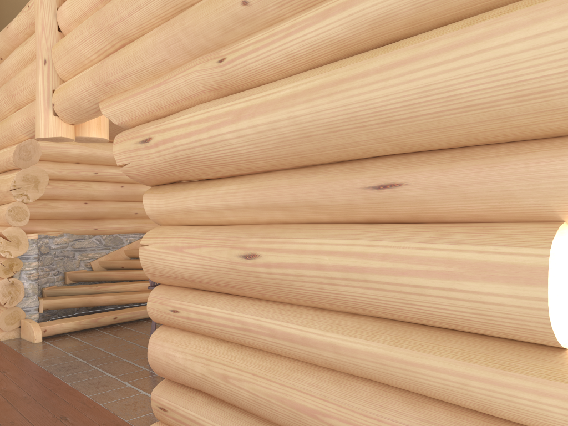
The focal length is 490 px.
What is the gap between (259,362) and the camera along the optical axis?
9.28 ft

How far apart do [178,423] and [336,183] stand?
2.12 meters

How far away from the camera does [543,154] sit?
1.77 metres

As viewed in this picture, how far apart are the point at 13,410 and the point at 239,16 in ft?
12.8

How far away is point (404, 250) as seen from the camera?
208 cm

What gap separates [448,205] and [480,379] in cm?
69

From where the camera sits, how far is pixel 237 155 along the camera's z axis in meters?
2.92

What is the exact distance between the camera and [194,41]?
3.31 metres

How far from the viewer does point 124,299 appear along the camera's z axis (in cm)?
830

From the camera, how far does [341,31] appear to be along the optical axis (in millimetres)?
2382

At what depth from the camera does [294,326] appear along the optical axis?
8.47ft

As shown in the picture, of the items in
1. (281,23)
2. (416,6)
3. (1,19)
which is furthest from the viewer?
(1,19)

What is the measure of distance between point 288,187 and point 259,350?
995mm

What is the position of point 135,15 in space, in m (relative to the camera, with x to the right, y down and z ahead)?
(-1.20, -1.59, 3.95)

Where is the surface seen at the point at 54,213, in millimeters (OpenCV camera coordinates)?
(-4036, 5, 8634)

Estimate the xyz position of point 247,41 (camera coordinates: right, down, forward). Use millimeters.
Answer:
(-221, -1024, 2944)

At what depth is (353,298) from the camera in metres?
2.28

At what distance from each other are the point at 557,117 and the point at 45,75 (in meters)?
5.21

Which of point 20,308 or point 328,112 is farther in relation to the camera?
point 20,308

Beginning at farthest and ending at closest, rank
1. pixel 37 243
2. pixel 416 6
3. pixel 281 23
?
pixel 37 243 > pixel 281 23 > pixel 416 6

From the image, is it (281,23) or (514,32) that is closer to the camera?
(514,32)

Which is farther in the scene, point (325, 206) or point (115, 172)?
point (115, 172)

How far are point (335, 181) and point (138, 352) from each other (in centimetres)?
472
